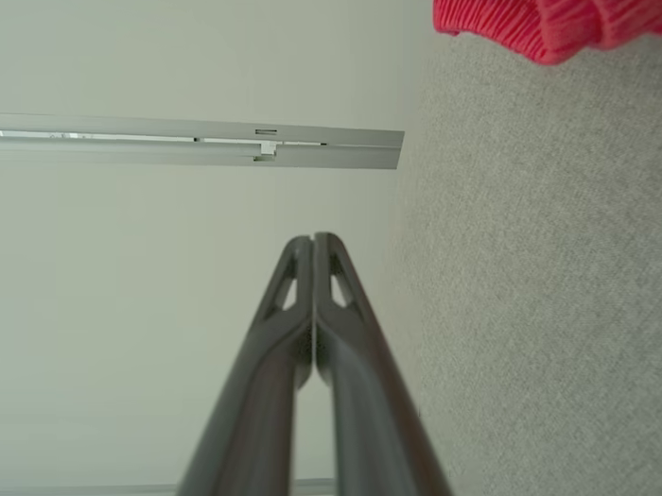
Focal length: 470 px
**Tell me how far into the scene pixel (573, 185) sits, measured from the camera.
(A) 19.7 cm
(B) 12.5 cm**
A

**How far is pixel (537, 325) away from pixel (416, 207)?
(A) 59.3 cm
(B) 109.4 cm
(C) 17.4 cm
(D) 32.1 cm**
C

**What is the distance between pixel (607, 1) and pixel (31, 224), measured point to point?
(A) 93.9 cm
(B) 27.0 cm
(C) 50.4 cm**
A

